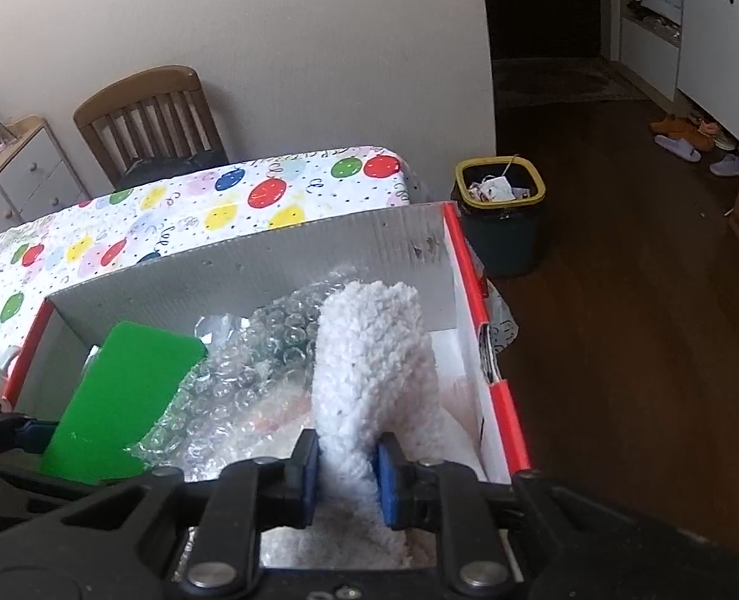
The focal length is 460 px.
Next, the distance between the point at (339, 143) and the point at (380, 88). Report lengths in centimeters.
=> 20.4 cm.
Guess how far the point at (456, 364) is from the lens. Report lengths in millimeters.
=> 293 mm.
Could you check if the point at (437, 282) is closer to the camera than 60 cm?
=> Yep.
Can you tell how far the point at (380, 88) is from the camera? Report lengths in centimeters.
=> 112.7 cm.
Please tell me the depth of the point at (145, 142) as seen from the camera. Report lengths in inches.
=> 46.3 in.
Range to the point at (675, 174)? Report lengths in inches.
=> 60.8 in.
